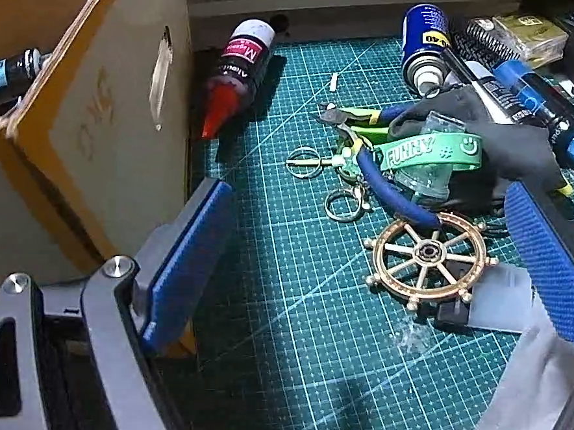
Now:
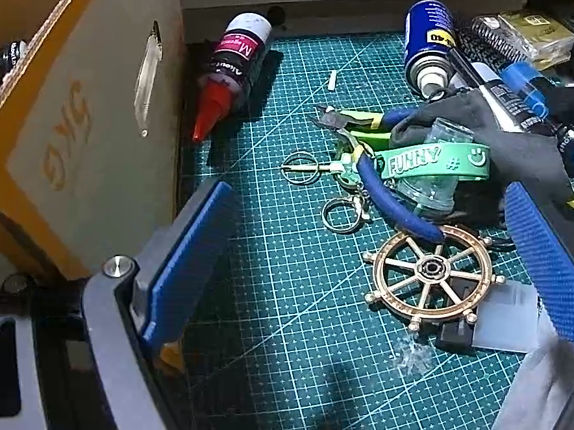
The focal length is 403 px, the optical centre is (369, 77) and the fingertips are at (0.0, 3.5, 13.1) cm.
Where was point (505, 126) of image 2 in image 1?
[497, 119]
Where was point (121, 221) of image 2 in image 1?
[142, 203]
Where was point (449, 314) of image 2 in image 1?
[446, 294]
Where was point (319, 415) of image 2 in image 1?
[323, 392]
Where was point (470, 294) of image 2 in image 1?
[465, 275]
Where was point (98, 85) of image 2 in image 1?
[119, 79]
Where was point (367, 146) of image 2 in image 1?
[366, 140]
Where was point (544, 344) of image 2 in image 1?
[538, 323]
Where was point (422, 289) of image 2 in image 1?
[419, 272]
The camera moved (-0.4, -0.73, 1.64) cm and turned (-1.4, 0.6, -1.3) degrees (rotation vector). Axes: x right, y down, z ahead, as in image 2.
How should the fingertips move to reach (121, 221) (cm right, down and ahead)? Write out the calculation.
Match in image 1: (142, 203)
Lens distortion: too large to triangulate
Estimated depth ≈ 11.5 cm
Right of the camera ≈ -8.7 cm
Down from the camera ≈ 5.1 cm
Offset = (right, down, depth) - fingertips = (-8.7, 5.1, 11.5) - (0.0, 3.5, 13.1) = (-8.7, 1.6, -1.6) cm
Between the fingers? no
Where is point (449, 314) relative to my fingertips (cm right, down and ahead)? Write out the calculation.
Match in image 1: (446, 294)
Lens distortion: too large to triangulate
Estimated depth ≈ 16.2 cm
Right of the camera ≈ 3.7 cm
Down from the camera ≈ 11.1 cm
Offset = (right, down, depth) - fingertips = (3.7, 11.1, 16.2) - (0.0, 3.5, 13.1) = (3.7, 7.6, 3.1) cm
Between the fingers? no
